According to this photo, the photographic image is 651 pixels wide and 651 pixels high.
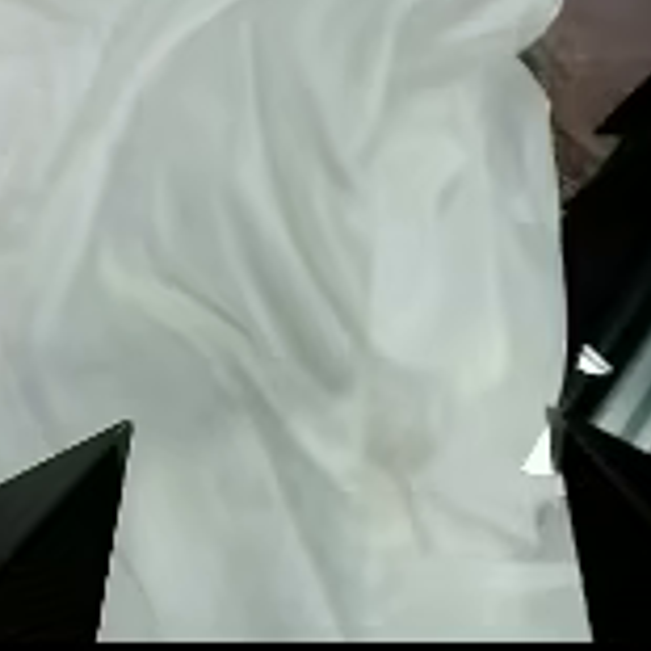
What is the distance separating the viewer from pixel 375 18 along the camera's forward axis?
36.5 centimetres

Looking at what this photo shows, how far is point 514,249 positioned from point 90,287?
0.154m

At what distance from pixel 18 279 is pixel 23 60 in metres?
0.071

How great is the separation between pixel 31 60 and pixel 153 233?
6.8 centimetres

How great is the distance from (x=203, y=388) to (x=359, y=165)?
0.321 ft

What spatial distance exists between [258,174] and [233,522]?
4.61 inches

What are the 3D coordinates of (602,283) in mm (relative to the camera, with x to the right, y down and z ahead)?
(115, -17, 418)

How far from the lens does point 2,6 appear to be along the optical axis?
32.1 cm

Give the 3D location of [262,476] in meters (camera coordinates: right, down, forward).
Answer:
(-0.021, 0.051, 0.338)

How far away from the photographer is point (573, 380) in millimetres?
407

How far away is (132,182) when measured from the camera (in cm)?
33.3

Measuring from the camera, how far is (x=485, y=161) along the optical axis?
37.7 centimetres

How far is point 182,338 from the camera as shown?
1.085 ft

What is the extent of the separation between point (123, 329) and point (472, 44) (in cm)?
17.1

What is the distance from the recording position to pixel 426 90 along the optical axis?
14.74 inches

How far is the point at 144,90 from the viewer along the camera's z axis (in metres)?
0.336

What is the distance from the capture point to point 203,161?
33.8cm

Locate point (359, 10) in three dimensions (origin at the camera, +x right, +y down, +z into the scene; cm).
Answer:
(1.2, -11.4, 36.3)
